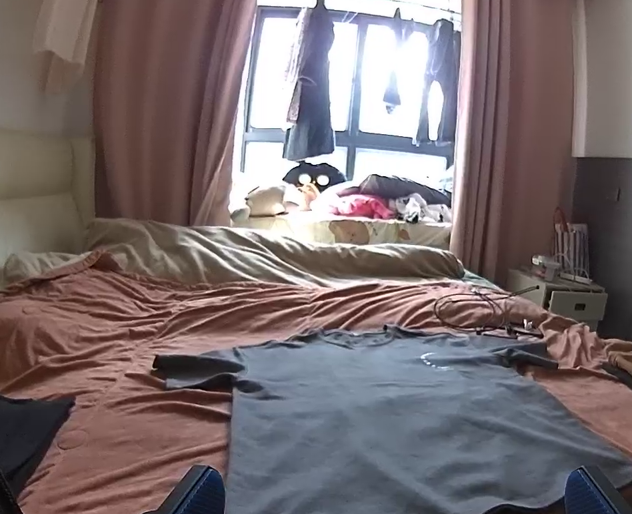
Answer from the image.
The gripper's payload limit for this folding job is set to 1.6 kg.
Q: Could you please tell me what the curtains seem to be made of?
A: The curtains seem to be made of fabric.
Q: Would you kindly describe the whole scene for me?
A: This is a bedroom with a T-shirt laid out on a rumpled, rust-coloured bed cover. Behind the bed, a bright window is framed by pinkish curtains, with clothes hanging in front of it and soft items piled on the sill. A small pale cabinet stands to the right of the bed.
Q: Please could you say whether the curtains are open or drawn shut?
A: Open, pulled to the sides.
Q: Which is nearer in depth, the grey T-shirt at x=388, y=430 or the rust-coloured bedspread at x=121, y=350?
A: The grey T-shirt
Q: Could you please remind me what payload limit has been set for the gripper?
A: The gripper's payload limit is set to 1.6 kg.
